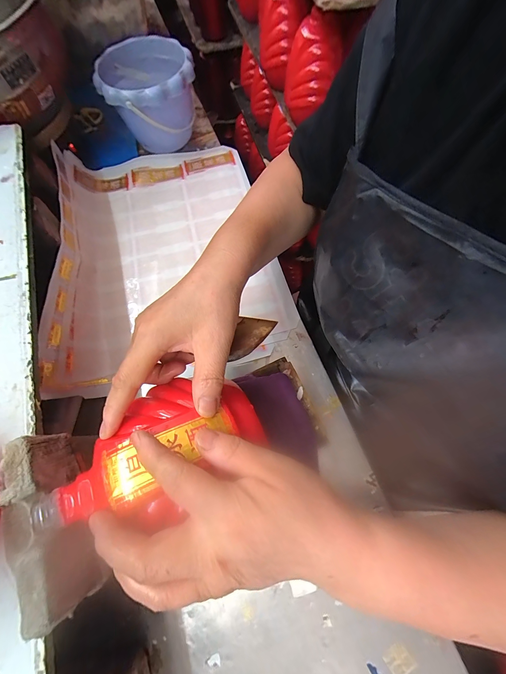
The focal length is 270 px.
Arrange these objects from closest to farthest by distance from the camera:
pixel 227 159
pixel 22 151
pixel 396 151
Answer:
pixel 396 151 → pixel 22 151 → pixel 227 159

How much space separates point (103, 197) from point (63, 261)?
0.610 ft

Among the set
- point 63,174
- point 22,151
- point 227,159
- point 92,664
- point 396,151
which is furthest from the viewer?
point 227,159

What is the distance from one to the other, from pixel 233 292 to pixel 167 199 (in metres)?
0.360

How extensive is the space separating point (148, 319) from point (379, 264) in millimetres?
188

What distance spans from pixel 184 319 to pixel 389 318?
16.4 cm

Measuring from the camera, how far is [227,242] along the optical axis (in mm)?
227

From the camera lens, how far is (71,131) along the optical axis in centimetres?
49.0

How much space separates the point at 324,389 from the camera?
0.354 meters

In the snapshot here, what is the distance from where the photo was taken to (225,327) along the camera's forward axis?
205 millimetres

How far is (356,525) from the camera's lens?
17.2 cm

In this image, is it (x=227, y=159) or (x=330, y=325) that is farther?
(x=227, y=159)

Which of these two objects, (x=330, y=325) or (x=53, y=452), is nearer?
(x=53, y=452)

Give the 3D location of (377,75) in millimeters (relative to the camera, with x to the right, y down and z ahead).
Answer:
(89, -187, 193)

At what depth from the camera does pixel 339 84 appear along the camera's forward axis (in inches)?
9.12

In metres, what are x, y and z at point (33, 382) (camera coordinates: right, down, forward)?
(-0.194, 0.041, 0.240)

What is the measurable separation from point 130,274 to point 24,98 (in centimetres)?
24.4

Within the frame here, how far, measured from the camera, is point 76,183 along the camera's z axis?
44.5 centimetres

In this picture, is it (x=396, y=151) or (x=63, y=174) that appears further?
(x=63, y=174)

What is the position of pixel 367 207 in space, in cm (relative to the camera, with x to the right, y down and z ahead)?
(9.0, -10.3, 21.3)

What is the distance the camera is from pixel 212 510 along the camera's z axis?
0.160 m

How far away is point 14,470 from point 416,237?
1.069 ft

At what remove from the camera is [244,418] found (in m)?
0.233
